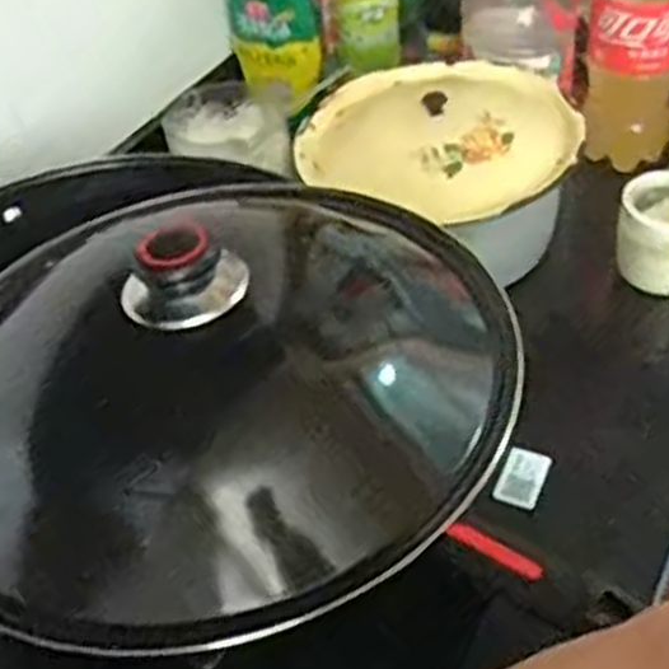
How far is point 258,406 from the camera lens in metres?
0.617

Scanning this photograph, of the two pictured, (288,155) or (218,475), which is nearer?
(218,475)

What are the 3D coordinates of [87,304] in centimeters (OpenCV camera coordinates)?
(-14.6, -1.8, 61.2)

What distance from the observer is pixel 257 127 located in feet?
3.077

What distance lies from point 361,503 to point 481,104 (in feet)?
1.300

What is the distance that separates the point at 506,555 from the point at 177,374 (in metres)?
0.231

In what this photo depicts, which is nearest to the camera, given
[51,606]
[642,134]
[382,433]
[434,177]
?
[51,606]

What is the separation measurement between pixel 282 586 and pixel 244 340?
14.7 cm

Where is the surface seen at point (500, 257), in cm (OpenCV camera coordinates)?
(15.5, -7.2, 93.6)

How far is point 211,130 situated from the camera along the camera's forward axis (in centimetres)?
95.4

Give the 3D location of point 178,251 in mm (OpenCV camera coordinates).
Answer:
(-84, -45, 552)

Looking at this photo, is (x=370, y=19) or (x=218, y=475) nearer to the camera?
(x=218, y=475)

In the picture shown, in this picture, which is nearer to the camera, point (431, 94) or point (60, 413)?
point (60, 413)

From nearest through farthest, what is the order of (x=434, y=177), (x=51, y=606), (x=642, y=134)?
(x=51, y=606) → (x=434, y=177) → (x=642, y=134)

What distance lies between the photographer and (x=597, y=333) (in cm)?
97.8

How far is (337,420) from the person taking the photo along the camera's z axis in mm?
623

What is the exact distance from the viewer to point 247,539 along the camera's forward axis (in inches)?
23.39

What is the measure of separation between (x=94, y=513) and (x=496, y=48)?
2.007 feet

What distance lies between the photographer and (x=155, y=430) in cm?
60.1

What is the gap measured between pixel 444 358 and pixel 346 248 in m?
0.101

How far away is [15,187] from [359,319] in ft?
0.946

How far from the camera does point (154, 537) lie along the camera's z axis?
59.0 cm

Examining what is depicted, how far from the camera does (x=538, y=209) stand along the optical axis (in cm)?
90.6
